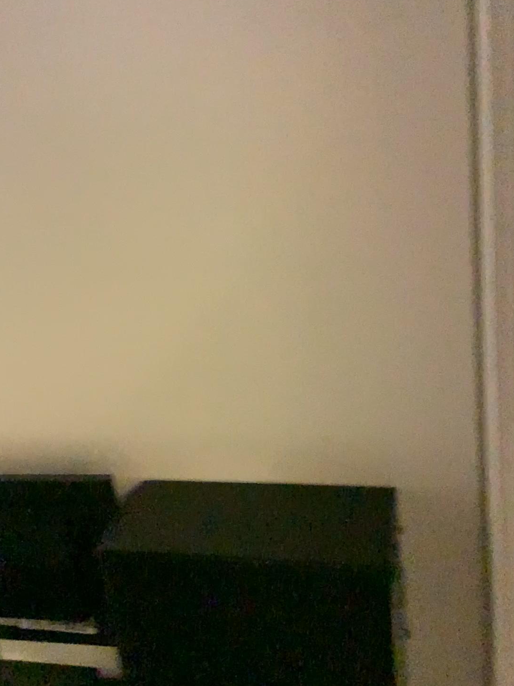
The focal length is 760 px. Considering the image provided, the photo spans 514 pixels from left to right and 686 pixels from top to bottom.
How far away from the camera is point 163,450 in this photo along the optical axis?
1.35 m

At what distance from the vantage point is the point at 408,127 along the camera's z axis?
1.06 metres

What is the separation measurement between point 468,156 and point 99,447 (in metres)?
0.80

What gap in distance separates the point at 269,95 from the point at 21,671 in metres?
1.24

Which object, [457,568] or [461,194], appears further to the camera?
[457,568]

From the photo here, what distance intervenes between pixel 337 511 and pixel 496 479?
0.33 metres

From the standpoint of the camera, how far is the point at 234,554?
3.78ft

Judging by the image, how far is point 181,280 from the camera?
1.22 m

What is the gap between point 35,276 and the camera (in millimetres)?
1279

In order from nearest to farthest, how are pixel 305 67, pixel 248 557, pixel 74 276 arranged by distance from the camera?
pixel 305 67, pixel 248 557, pixel 74 276

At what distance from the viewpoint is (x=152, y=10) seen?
1077 mm

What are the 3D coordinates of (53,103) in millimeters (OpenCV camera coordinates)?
(-317, -373, 1161)

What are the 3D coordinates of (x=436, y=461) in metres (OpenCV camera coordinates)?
(0.29, 0.19, 1.25)

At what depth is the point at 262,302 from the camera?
1.21 m

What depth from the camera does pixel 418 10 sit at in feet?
3.29

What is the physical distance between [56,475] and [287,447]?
45 centimetres

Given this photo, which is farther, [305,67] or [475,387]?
[475,387]

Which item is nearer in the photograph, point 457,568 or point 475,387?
point 475,387

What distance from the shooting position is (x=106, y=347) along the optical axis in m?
1.30

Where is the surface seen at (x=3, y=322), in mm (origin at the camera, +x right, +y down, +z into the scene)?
(-448, -35, 1330)

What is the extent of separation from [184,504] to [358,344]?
0.38 m

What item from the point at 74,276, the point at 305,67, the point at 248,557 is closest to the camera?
the point at 305,67

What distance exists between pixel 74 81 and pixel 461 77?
0.57m
